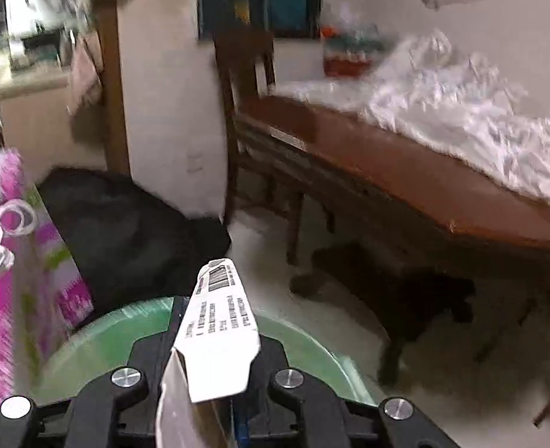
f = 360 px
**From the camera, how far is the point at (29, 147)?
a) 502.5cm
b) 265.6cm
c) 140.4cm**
c

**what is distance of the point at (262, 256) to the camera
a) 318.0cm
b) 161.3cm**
b

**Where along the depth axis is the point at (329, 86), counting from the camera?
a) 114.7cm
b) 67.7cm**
a

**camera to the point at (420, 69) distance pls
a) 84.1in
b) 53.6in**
b

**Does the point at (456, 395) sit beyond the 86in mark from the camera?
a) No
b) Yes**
a

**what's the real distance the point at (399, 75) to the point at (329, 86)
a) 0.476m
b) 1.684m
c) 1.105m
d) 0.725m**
a

